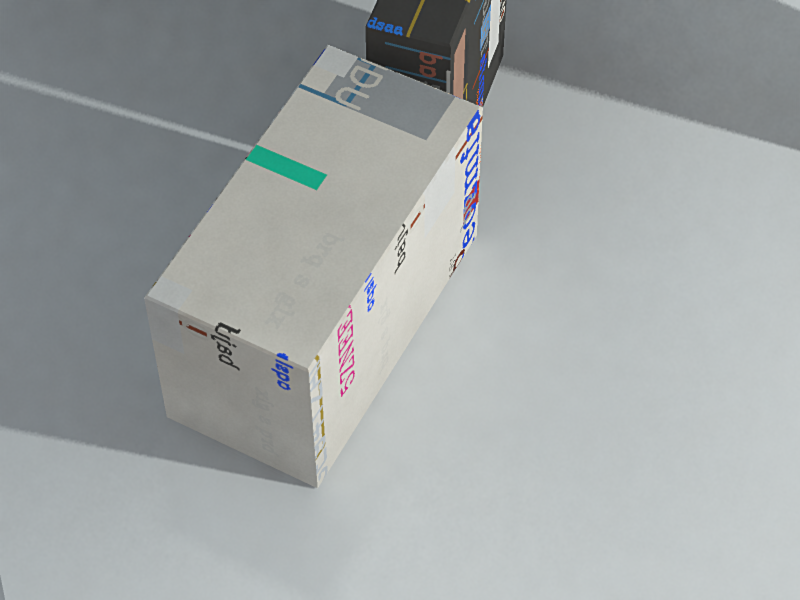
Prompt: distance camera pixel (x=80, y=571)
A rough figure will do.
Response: 68 centimeters

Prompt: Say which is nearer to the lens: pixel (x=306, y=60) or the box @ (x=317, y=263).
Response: the box @ (x=317, y=263)

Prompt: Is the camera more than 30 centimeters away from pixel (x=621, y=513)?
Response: yes

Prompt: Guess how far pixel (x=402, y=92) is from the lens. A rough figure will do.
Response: 70 centimeters

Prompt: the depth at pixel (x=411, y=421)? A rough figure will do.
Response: 71 centimeters

